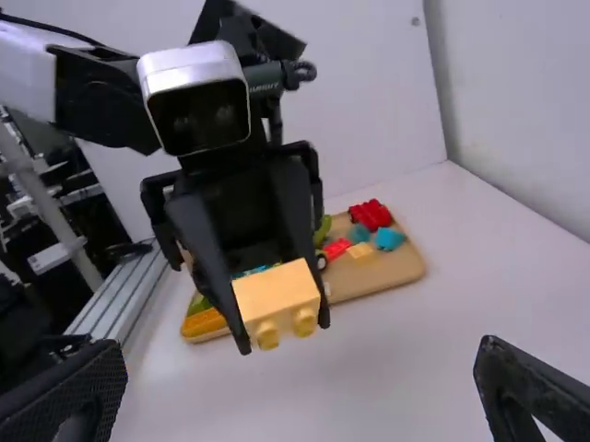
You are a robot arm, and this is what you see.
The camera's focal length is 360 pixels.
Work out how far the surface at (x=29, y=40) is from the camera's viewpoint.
0.232 m
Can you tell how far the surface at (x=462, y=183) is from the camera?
0.716 m
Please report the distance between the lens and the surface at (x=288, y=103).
0.776 m
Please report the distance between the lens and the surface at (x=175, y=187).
0.191 m
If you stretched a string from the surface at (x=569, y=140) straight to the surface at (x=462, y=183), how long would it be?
0.249 m
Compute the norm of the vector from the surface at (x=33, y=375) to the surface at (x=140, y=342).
0.175 m
